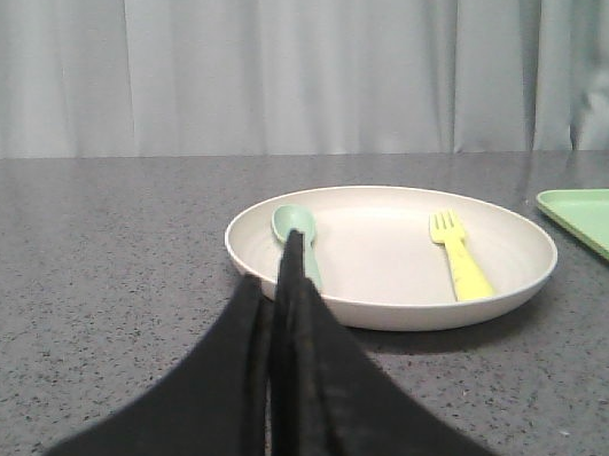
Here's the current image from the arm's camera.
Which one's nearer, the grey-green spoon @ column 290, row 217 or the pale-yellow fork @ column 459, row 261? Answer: The pale-yellow fork.
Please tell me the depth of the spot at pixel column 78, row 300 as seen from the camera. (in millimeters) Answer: About 376 mm.
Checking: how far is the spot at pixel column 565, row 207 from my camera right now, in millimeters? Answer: About 547 mm.
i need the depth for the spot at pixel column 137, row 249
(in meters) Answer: About 0.460 m.
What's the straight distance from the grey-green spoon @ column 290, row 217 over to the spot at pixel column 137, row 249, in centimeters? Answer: About 12.9 cm.
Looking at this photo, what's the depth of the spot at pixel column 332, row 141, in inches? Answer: About 30.7 in.
